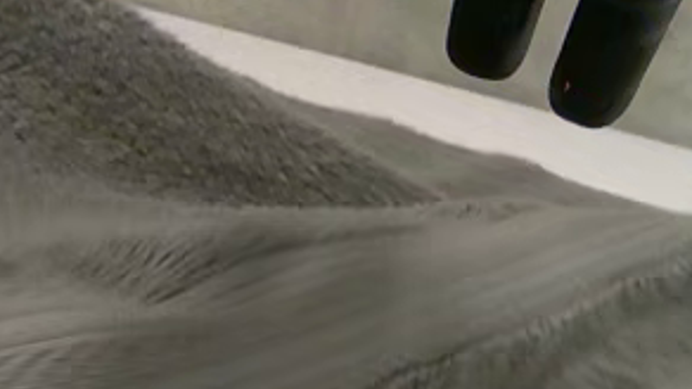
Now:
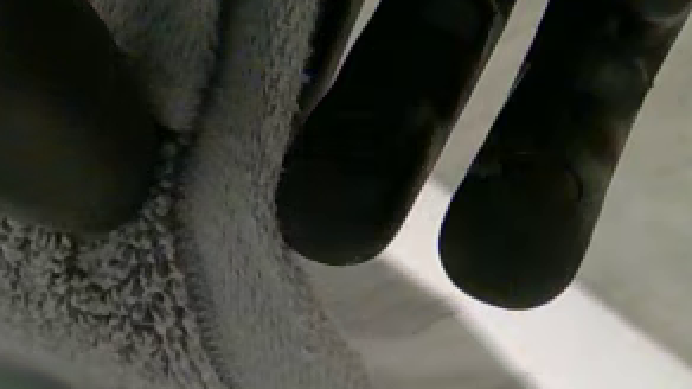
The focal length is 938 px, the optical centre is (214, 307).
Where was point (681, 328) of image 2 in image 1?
out of view
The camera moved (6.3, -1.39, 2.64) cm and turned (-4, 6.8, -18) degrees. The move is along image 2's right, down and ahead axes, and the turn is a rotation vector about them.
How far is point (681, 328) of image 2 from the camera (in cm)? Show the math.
Match in image 1: out of view, so can't triangulate
Depth ≈ 57.8 cm
